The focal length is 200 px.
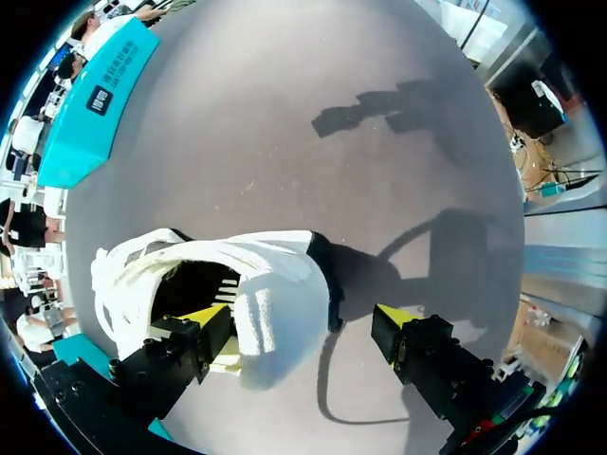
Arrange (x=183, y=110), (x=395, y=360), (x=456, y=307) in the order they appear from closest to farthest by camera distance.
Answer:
1. (x=395, y=360)
2. (x=456, y=307)
3. (x=183, y=110)

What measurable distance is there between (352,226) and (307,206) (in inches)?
1.66

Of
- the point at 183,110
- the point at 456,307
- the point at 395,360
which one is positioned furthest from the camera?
the point at 183,110

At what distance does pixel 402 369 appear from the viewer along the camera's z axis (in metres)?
0.064

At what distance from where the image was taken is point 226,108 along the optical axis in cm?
18.7

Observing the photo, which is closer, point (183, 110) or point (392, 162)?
point (392, 162)

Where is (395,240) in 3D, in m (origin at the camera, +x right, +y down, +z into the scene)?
(0.083, 0.007, 0.163)

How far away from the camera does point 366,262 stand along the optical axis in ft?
0.544

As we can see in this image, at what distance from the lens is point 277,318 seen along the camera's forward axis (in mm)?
67

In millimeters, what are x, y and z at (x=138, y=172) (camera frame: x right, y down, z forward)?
(-226, -84, 201)

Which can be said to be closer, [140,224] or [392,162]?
[392,162]

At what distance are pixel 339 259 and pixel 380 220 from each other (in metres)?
0.050

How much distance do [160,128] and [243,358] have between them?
29.4 centimetres

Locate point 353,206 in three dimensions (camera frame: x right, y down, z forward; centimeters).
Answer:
(4.4, -2.2, 16.8)

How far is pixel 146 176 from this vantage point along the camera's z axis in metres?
0.198

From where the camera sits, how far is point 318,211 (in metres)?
0.172

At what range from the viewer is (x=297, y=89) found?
17.7 cm

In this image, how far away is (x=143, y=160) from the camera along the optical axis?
20.1cm

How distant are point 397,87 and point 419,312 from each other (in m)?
0.241

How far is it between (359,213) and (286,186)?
69 mm

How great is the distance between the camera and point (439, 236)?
0.157m

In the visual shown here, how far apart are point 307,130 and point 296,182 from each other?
2.14 inches
